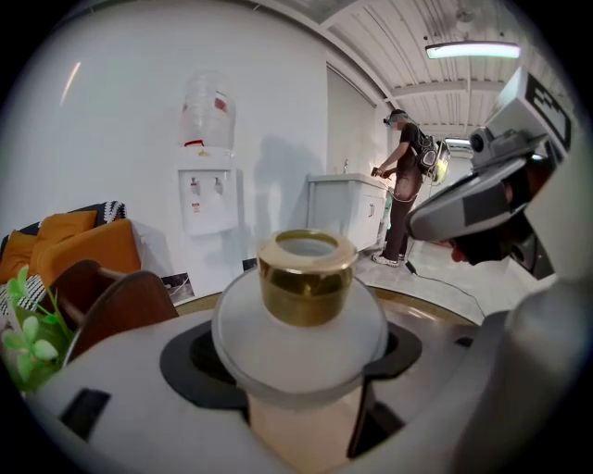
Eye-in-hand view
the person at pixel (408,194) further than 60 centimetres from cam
Yes.
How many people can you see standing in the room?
I can see one person standing in the room.
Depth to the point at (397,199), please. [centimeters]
107.1
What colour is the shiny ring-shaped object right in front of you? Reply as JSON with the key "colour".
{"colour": "gold"}
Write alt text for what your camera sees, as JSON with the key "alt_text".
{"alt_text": "Fisheye view of a white room with a shiny ring-shaped object in the foreground, a water dispenser against the wall and a person standing at a counter."}
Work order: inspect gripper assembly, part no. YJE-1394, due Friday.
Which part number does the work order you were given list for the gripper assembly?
Part no. YJE-1394
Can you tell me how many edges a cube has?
A cube has twelve edges.
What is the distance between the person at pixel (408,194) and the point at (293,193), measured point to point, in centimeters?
101.9
